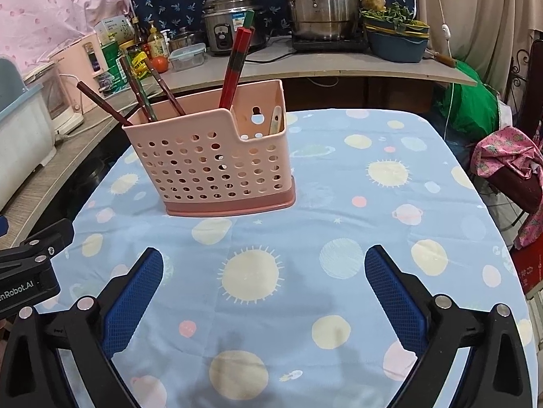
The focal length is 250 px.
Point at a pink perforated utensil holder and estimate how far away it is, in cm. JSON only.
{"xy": [214, 161], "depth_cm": 26.9}
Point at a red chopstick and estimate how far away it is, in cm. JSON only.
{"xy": [243, 34], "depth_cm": 17.9}
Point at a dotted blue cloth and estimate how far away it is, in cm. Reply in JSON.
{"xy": [265, 329], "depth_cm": 20.3}
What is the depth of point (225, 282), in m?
0.248
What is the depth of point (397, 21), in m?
0.545
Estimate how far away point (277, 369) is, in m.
0.171
